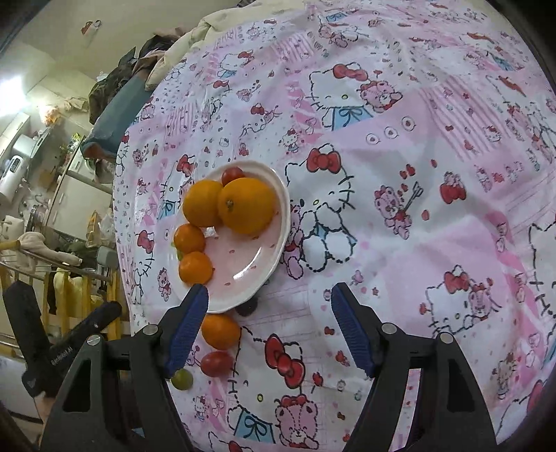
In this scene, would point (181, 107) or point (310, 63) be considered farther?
point (181, 107)

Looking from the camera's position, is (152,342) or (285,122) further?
(285,122)

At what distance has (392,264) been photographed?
0.527ft

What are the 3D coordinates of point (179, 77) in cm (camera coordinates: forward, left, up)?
(49.8, 28.1, 48.1)

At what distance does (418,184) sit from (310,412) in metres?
0.23

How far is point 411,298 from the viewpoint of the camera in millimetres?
136

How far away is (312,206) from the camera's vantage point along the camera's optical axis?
211 mm

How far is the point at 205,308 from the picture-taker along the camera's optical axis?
0.352ft

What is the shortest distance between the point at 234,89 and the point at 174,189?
0.782ft

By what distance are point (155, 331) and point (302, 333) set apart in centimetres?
14.1

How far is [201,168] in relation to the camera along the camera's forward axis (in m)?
0.34

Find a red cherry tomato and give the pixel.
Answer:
(232, 174)

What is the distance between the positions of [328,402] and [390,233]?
0.16m

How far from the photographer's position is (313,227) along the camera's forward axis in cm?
20.2

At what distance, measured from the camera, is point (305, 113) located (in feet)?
0.83

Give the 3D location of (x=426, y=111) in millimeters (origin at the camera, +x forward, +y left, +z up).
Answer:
(152, -165, 126)

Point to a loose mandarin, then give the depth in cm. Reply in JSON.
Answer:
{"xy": [221, 331], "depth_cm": 19.9}

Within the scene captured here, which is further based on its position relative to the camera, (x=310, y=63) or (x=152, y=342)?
(x=310, y=63)

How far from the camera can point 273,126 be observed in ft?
0.92
